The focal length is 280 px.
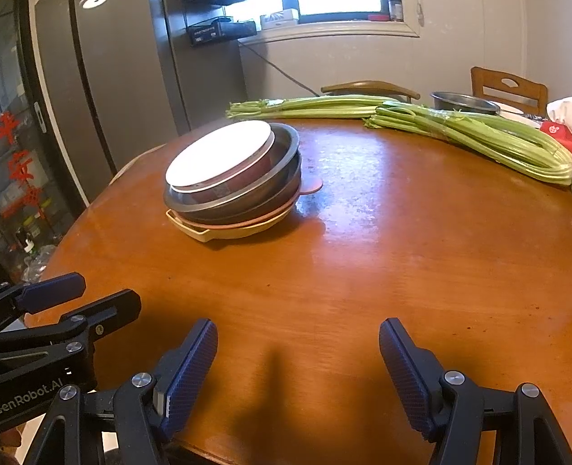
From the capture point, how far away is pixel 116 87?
2.846ft

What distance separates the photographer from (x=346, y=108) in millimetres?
559

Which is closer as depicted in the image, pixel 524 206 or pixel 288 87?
pixel 524 206

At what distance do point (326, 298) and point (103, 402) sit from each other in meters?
0.163

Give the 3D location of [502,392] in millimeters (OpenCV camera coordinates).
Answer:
(71, 52, 59)

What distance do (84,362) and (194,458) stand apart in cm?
9.3

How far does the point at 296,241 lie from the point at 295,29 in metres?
1.385

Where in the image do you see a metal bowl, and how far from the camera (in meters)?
(281, 156), 0.235 meters

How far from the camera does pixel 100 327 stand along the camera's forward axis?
111mm

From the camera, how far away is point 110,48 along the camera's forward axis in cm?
75.8

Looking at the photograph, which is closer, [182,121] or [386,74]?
[182,121]

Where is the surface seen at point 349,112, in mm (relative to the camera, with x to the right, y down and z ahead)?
(133, -260, 552)

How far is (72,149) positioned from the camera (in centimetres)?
117.5

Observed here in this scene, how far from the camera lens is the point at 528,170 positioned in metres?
0.300

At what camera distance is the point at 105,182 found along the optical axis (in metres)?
1.244

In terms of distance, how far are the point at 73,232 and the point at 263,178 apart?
0.350 meters

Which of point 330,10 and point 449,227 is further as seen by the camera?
point 330,10

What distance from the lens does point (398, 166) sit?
35.7 centimetres
